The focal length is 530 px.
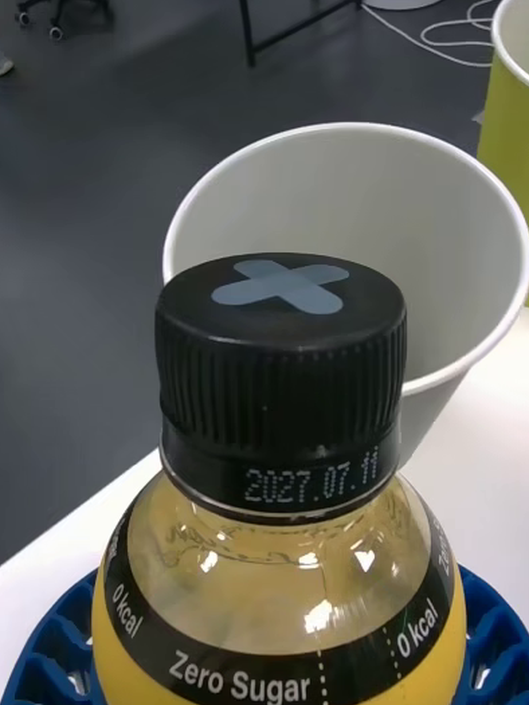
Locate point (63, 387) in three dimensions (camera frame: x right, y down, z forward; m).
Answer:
(-0.539, 0.095, 1.432)

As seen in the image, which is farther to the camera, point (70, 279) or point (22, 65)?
point (22, 65)

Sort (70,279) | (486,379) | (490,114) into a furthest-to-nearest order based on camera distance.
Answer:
(70,279), (486,379), (490,114)

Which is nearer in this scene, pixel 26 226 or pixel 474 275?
pixel 474 275

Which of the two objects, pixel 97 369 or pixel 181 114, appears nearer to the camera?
pixel 97 369

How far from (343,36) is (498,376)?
2.154 m

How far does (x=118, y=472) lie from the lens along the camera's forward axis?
1.277m

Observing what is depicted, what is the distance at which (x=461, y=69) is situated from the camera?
1.999 metres

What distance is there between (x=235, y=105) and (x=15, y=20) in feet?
4.496

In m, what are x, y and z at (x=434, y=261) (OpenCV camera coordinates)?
(0.124, -0.066, 0.384)

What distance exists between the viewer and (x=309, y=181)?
0.381m

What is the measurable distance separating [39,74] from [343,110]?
52.24 inches

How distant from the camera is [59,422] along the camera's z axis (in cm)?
137.2

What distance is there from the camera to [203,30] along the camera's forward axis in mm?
2362

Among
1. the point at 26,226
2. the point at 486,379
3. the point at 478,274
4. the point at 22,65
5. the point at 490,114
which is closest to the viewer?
the point at 478,274

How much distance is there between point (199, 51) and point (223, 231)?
2248 millimetres

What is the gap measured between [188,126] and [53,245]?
681 mm

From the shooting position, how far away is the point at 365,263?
430 mm

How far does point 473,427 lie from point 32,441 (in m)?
1.187

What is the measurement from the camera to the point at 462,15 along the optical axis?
7.298 ft

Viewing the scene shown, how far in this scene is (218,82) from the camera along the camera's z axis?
6.980 feet

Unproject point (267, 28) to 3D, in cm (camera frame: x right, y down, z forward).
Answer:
(1.5, -133.8, 224.9)

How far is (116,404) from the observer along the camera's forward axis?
1.381m
